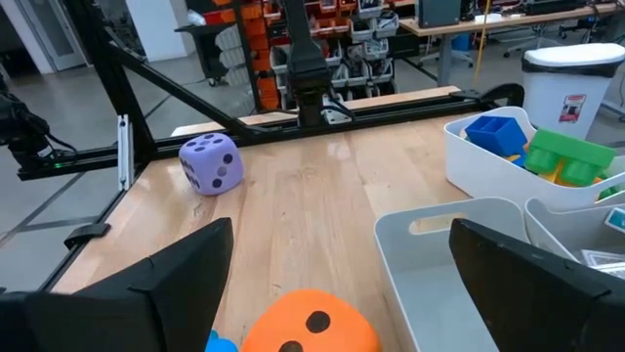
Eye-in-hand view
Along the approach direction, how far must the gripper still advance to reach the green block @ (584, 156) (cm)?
20.2 centimetres

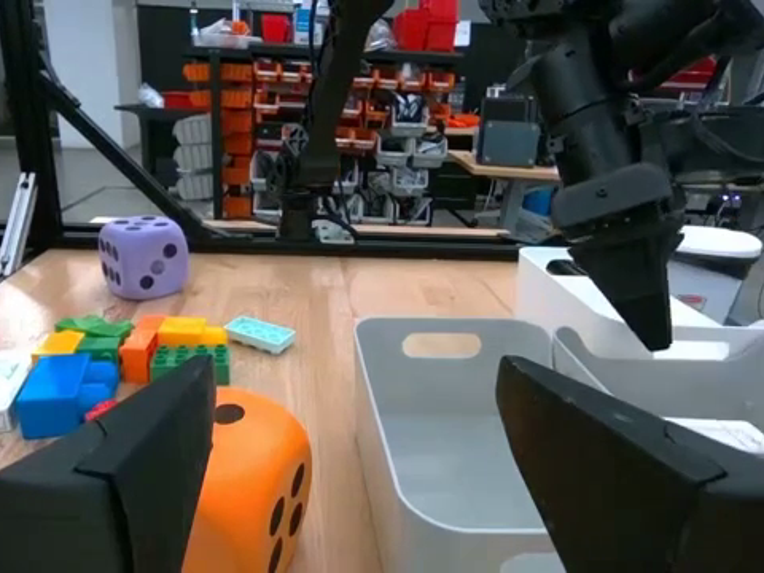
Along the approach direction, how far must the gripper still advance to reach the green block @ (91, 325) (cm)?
30.9 centimetres

